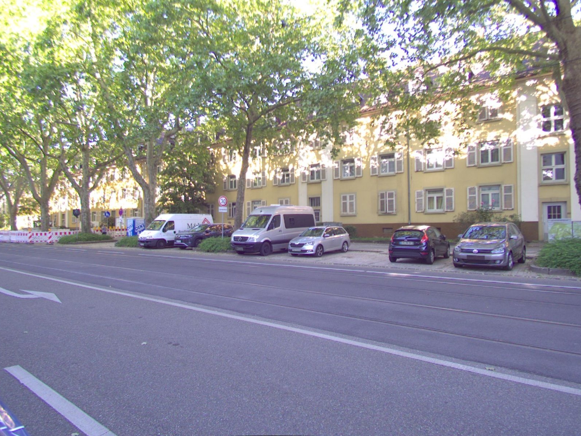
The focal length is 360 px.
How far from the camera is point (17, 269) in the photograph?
1253cm

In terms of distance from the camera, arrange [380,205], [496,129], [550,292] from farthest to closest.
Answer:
[380,205] → [496,129] → [550,292]

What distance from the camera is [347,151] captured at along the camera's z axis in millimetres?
30497

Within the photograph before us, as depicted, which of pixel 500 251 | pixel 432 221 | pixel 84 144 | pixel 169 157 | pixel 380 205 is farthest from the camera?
pixel 169 157

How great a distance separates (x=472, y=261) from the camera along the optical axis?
12408 millimetres

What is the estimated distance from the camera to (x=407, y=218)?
2755cm

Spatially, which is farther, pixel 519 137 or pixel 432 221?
pixel 432 221

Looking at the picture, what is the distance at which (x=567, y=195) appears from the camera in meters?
21.9

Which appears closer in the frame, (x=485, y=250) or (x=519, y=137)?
(x=485, y=250)

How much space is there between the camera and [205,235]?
76.3 feet

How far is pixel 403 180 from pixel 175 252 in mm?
17340

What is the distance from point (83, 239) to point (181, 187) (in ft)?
33.7

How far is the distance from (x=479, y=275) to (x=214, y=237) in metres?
16.6

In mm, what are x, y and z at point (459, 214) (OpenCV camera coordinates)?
(11596, -264, 25472)

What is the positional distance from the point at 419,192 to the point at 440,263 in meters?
13.1

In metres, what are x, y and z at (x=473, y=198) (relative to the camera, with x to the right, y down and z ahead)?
(12.27, -1.28, 24.92)

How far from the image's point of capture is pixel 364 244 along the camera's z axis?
2490 cm

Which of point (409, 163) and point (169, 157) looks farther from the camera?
point (169, 157)

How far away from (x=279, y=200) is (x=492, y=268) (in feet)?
77.3

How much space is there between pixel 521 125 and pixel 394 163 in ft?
27.2

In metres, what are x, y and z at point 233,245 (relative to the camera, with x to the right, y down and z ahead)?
(-2.92, 1.38, 18.48)

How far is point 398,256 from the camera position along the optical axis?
1460cm

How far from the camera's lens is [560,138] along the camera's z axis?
2215 centimetres
